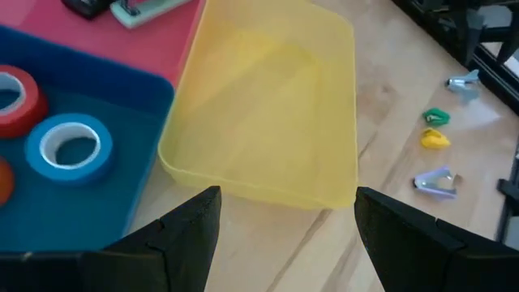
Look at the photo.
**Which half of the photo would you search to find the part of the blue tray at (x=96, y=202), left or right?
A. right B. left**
B. left

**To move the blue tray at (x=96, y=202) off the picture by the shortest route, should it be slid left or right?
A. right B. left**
B. left

